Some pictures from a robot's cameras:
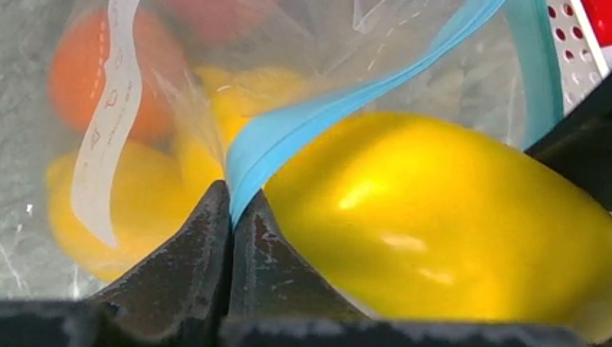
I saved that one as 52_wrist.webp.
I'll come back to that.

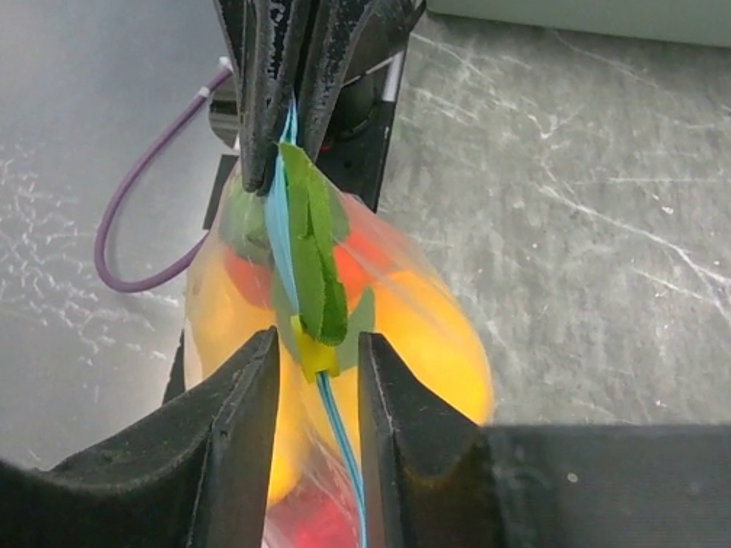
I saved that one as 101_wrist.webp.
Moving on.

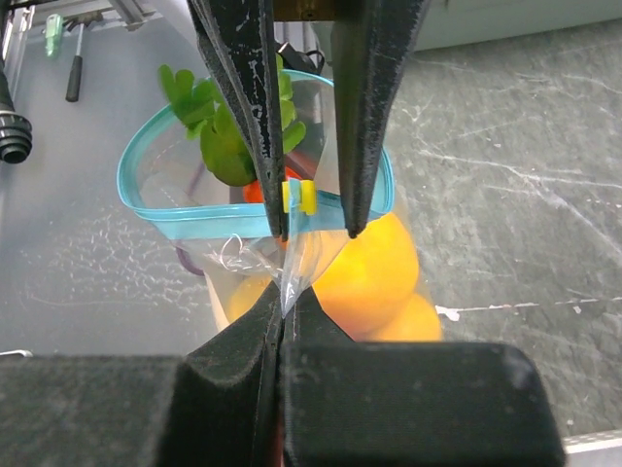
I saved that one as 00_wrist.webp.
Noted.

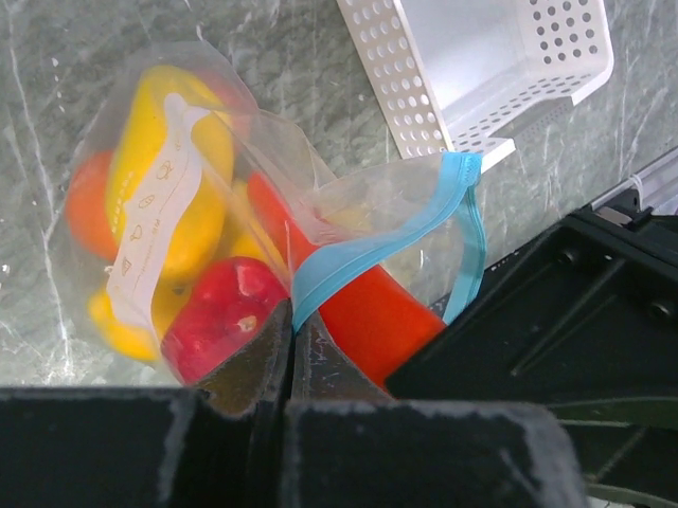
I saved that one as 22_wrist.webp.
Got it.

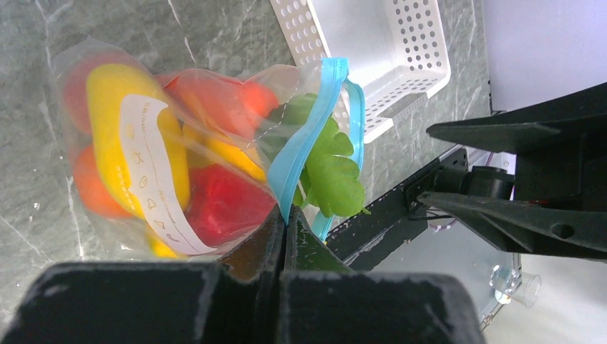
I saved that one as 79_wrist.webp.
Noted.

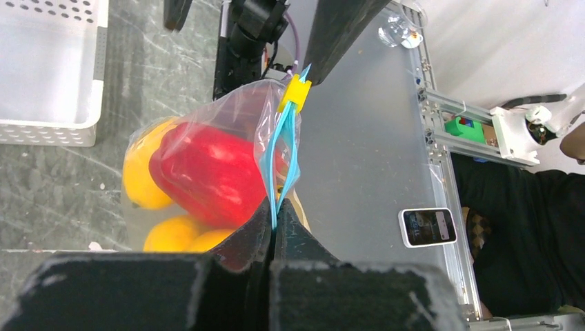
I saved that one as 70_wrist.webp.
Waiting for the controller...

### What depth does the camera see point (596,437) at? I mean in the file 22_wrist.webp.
15.9 cm

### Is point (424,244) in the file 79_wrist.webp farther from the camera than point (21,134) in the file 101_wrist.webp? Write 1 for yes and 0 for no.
1

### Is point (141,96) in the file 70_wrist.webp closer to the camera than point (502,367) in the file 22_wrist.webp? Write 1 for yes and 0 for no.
0

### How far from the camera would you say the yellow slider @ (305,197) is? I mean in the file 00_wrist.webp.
12.1 cm

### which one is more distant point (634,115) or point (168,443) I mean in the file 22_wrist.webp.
Point (634,115)

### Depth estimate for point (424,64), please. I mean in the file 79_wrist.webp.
48.2 cm

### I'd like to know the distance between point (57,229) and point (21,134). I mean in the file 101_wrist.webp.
10.1 cm

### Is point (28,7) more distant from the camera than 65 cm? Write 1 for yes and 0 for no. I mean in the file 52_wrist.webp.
0

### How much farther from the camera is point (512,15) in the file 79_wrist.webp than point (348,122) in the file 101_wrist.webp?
16.1 cm

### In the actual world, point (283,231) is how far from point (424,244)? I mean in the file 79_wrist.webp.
59.8 cm

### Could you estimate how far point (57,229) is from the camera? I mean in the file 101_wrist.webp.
47.6 cm

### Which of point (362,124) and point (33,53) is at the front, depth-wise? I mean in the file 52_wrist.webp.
Point (362,124)

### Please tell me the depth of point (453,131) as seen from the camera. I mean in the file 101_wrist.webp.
49.7 cm

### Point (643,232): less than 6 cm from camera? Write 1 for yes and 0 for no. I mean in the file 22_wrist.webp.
0

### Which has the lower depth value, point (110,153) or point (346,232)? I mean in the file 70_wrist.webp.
Point (110,153)

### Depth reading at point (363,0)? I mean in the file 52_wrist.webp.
39.7 cm

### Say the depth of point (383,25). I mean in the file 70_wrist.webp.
77.0 cm

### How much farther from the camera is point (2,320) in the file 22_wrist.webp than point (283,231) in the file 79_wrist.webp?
20.0 cm

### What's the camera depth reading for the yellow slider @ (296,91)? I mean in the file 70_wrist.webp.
11.4 cm

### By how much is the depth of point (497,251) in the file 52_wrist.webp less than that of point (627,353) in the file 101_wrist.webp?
26.2 cm

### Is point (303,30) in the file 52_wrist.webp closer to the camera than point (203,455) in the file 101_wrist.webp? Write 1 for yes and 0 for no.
0

